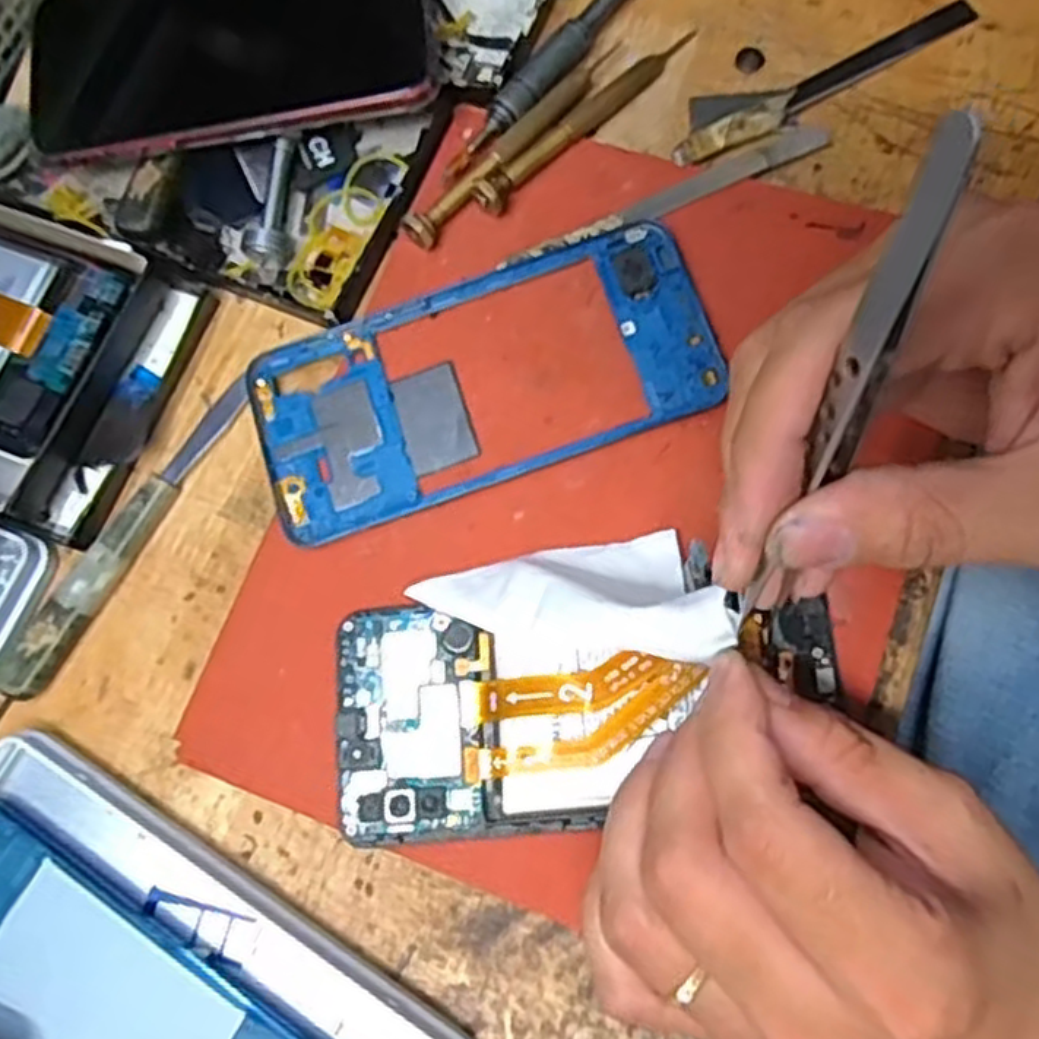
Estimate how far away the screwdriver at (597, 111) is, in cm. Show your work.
Edge pixels: (482, 208), (692, 29)
Physical span parallel to the image plane ≈ 10.2 cm
Span in pixels = √((692 − 482)² + (208 − 29)²) = 276 px
Focal length ≈ 950 px
Depth = focal length × physical span / span in pixels = 950 × 10.2 / 276 = 35.1 cm
